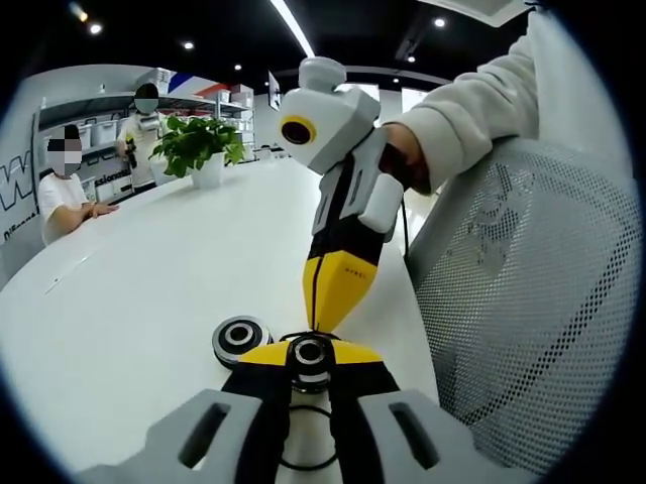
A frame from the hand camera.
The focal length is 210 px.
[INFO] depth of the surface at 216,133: 61.0cm.
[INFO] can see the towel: No.
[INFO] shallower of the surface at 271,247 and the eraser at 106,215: Not in view.
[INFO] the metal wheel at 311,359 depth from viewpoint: 11.6cm.
